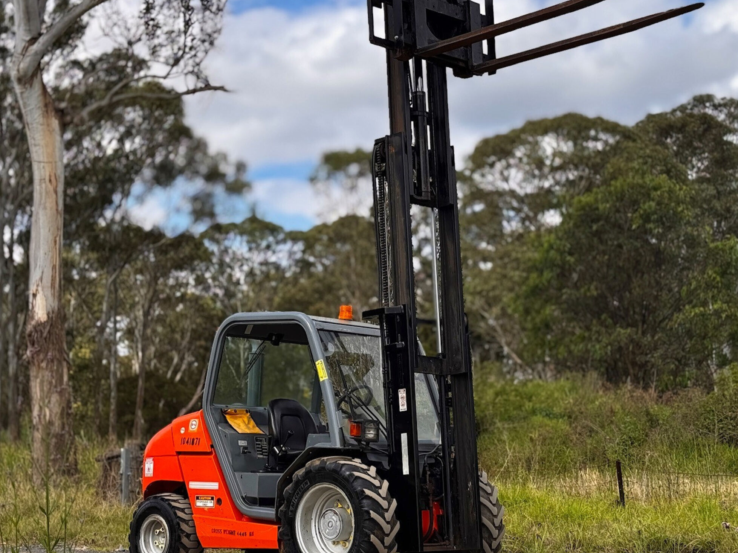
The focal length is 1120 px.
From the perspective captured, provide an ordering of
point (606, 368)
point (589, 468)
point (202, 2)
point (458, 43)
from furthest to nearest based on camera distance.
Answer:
point (606, 368) > point (202, 2) > point (589, 468) > point (458, 43)

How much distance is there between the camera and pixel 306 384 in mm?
9480

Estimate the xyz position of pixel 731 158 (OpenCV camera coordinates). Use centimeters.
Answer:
(1263, -412, 3924)

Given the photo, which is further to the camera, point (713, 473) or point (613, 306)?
point (613, 306)

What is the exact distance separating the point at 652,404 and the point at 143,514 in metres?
14.0

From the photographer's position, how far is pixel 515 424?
2222 centimetres

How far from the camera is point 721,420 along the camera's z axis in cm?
1883

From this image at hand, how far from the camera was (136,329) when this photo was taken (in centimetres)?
4373

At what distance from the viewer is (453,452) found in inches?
323

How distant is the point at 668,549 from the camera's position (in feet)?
30.3

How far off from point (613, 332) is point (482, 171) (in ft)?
43.7

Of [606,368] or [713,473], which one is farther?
[606,368]

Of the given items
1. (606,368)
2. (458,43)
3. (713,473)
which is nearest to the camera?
(458,43)

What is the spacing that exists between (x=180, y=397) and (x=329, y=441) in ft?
106

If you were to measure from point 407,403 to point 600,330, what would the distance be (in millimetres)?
23963

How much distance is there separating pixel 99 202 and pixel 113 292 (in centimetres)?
566

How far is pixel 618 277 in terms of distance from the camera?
103 ft

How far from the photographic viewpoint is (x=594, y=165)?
39685 millimetres

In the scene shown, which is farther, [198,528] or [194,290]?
[194,290]

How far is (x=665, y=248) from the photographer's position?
103 feet

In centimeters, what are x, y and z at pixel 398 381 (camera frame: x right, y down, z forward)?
(21, 76, 814)

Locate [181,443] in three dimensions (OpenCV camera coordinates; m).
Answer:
(-1.57, 1.40, 9.39)

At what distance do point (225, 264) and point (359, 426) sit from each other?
3625cm
